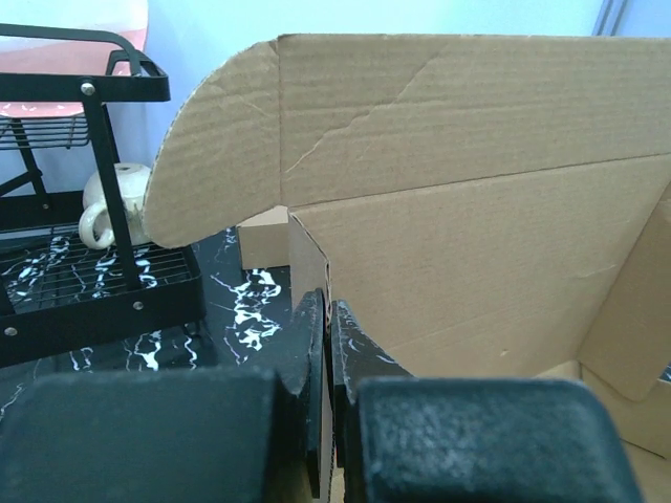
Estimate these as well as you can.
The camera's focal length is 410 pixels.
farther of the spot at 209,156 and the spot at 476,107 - The spot at 476,107
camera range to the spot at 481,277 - 22.2 cm
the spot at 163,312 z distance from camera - 38.4 cm
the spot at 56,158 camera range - 53.1 cm
